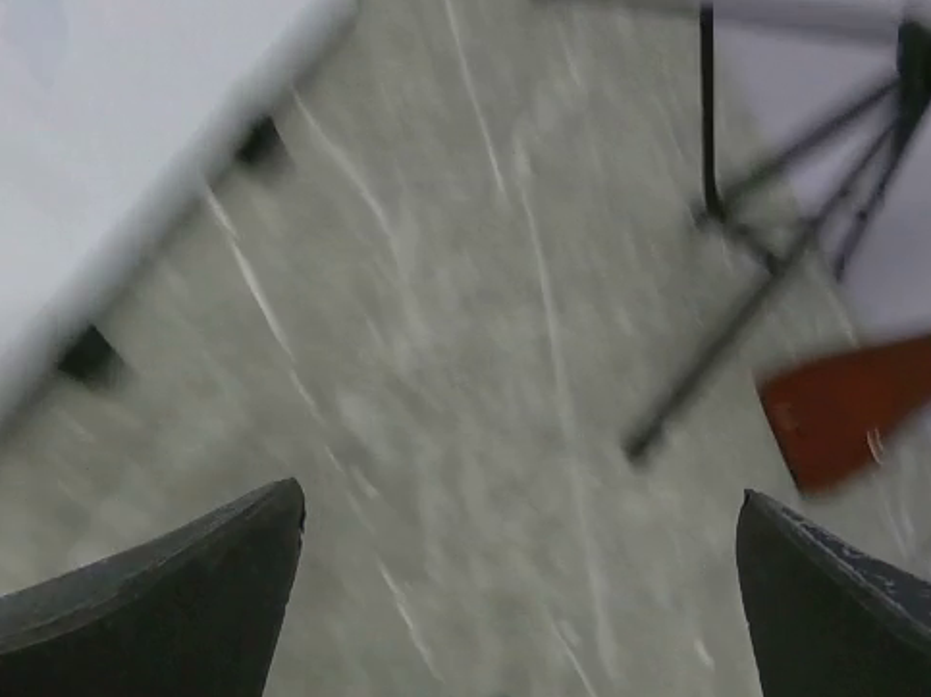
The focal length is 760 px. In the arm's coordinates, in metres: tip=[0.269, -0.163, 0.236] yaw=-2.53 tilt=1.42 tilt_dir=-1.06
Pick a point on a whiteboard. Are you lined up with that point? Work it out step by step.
Whiteboard: pixel (103, 72)
Spot straight below the gripper: (222, 669)
Gap right in the image ≈ -0.114 m
Gap up in the image ≈ 0.214 m
Image right, in the arm's axes = (cos(yaw), sin(yaw)) = (cos(-2.53), sin(-2.53)) = (-0.819, -0.574)
Image up, in the arm's axes = (-sin(yaw), cos(yaw)) = (0.574, -0.819)
Move = gap right · image right + gap up · image up = -0.114 · (-0.819, -0.574) + 0.214 · (0.574, -0.819) = (0.216, -0.110) m
New position = tip + move = (0.269, -0.163) + (0.216, -0.110) = (0.485, -0.273) m
Length of the move = √(0.216² + (-0.110)²) = 0.242 m
Lined up (within 0.02 m)? 0.242 ≥ 0.02, so no
